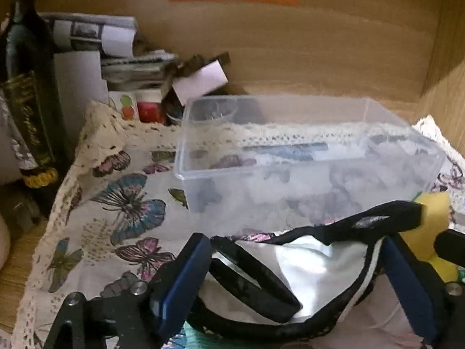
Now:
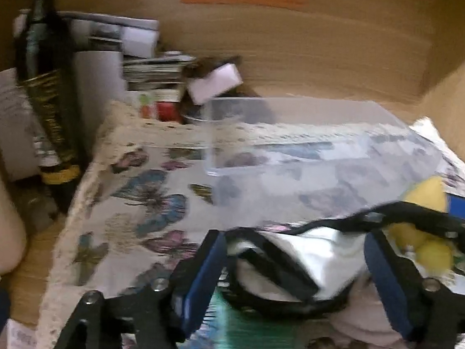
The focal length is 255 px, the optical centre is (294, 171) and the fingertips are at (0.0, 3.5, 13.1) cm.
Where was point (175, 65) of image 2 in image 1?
[157, 64]
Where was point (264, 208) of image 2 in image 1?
[247, 214]
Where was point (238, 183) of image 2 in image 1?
[218, 187]
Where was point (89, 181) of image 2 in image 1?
[68, 185]
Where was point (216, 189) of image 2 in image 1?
[191, 195]
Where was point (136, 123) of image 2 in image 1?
[118, 124]
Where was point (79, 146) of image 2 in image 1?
[58, 149]
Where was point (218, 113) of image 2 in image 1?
[204, 113]
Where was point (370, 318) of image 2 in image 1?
[359, 343]
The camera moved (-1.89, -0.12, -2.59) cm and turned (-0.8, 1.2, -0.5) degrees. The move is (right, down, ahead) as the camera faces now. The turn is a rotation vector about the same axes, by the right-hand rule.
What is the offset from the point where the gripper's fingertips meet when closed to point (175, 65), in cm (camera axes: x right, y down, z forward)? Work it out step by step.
In image 1: (157, 64)
Lens distortion: too large to triangulate
Depth by eye ~ 27.2 cm
Right of the camera ~ -14.8 cm
Down from the camera ~ -13.1 cm
From the fingertips = (right, down, depth) - fingertips = (-14.8, -13.1, 27.2) - (0.0, 3.5, 13.1) = (-14.8, -16.6, 14.1) cm
Between the fingers? no
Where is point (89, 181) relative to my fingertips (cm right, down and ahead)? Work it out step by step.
In image 1: (68, 185)
Lens distortion: too large to triangulate
Depth by eye ~ 20.8 cm
Right of the camera ~ -22.0 cm
Down from the camera ~ 1.1 cm
From the fingertips = (right, down, depth) - fingertips = (-22.0, 1.1, 20.8) - (0.0, 3.5, 13.1) = (-22.0, -2.4, 7.7) cm
Between the fingers? no
